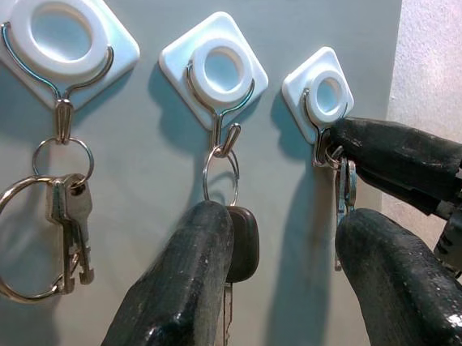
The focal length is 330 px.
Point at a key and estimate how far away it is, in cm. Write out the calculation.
Location: (78, 211)
Endpoints: (78, 174), (81, 282)
Span in pixels = sqrt((81 - 78)^2 + (282 - 174)^2) = 108 px
Real span ≈ 4.1 cm
Depth = focal length * real span / span in pixels = 330 * 4.1 / 108 = 12.5 cm
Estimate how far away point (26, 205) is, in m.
0.114
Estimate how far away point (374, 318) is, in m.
0.076
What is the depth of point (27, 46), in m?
0.107
